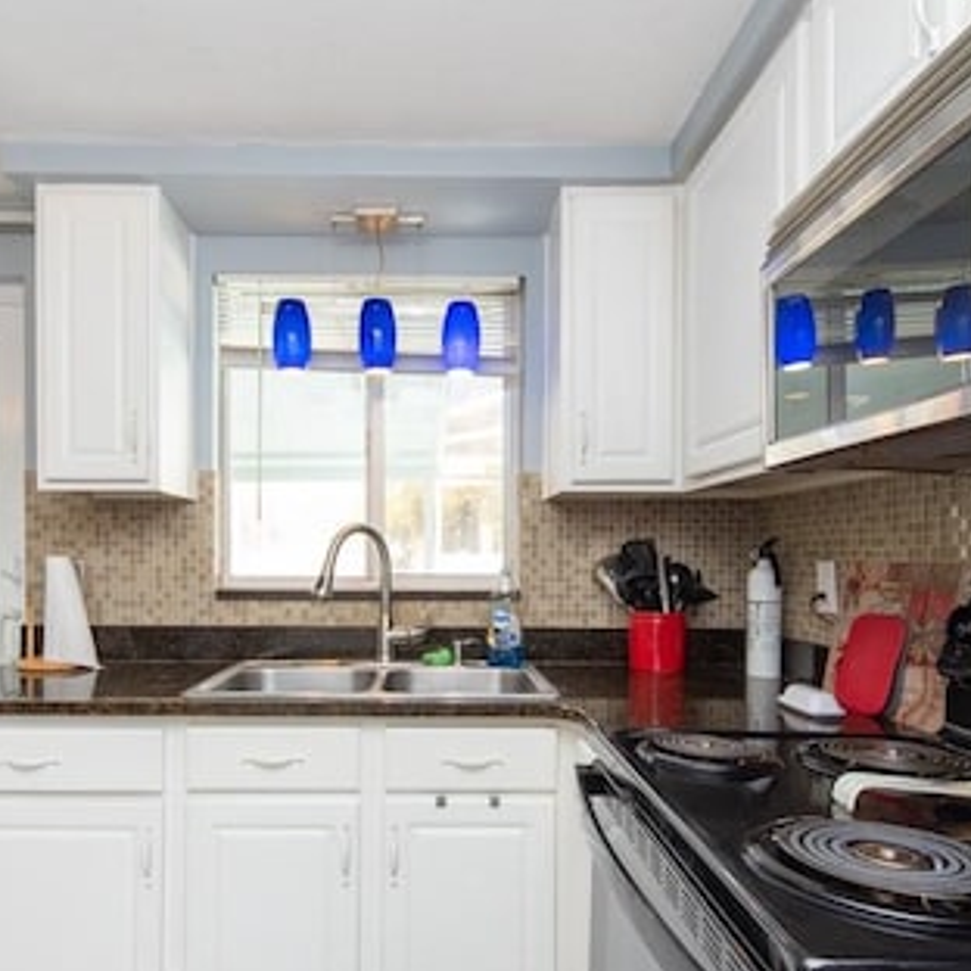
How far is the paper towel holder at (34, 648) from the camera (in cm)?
232.0
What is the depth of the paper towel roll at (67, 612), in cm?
235.5
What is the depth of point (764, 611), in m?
2.227
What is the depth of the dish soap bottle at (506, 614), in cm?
243.0
